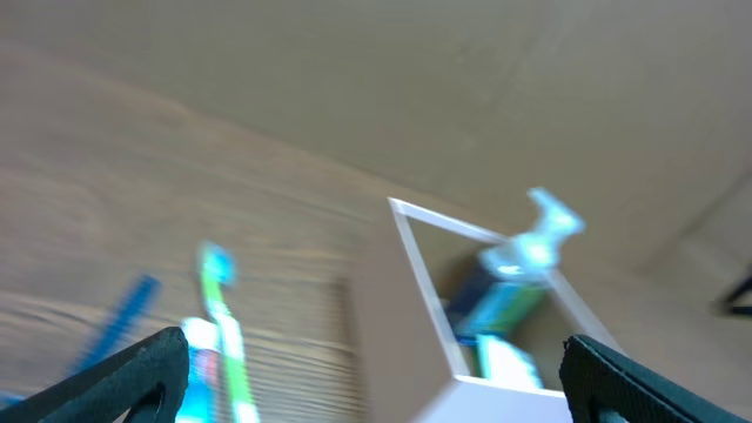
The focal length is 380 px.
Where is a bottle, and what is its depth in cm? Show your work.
Position in the image: (505, 283)
Endpoints: (458, 340), (565, 206)
Apparent size = sqrt((565 - 458)**2 + (340 - 206)**2) = 171 px
True size ~ 16.8 cm
Distance from the camera = focal length * true size / apparent size = 380 * 16.8 / 171 = 37.3 cm
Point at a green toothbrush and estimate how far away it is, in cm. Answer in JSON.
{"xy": [215, 259], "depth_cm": 31.2}
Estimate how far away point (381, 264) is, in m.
0.333
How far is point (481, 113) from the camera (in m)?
0.633
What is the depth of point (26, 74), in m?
0.411
